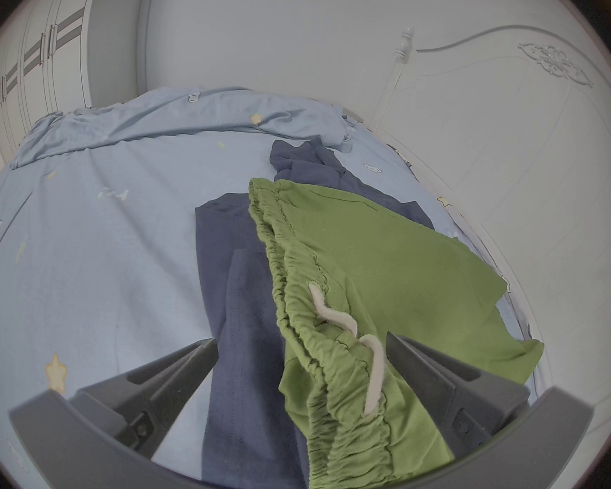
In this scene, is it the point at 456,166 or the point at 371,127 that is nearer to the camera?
the point at 456,166

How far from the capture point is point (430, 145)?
0.494 meters

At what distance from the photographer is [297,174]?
9.92 inches

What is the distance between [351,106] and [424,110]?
95.9 cm

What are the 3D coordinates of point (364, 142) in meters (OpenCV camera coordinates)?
(0.210, -0.356, 0.574)

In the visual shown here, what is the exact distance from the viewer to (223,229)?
18.3 centimetres

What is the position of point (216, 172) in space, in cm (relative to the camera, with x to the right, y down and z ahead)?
(-14.1, -11.6, 25.9)

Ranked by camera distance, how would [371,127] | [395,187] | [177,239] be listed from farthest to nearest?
[371,127], [395,187], [177,239]

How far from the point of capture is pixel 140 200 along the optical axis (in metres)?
0.185

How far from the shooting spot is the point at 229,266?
15.6 centimetres

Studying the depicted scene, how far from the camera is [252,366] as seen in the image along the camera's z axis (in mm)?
109

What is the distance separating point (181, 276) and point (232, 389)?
0.354 feet

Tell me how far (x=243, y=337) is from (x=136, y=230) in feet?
0.571

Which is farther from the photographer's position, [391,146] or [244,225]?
[391,146]

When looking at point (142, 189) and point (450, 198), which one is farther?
point (450, 198)

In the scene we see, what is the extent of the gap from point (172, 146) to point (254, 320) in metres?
0.378

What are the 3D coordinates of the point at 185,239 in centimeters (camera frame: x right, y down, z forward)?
(-12.8, -0.6, 17.1)

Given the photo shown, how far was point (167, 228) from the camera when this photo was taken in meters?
0.173

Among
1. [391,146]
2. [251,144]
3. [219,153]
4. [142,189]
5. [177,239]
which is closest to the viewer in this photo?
[177,239]

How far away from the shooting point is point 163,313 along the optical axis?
12.1 centimetres

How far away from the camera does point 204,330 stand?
12.4 cm

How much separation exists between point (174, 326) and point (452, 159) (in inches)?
27.56

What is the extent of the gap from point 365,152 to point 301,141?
218 mm
